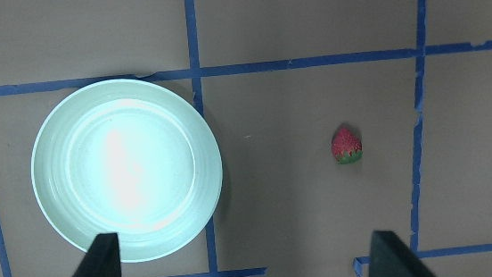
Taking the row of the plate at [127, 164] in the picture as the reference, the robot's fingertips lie below it.
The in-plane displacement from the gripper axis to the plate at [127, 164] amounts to 11.3 cm to the left and 4.7 cm down.
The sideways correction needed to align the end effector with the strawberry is 12.2 cm to the right.
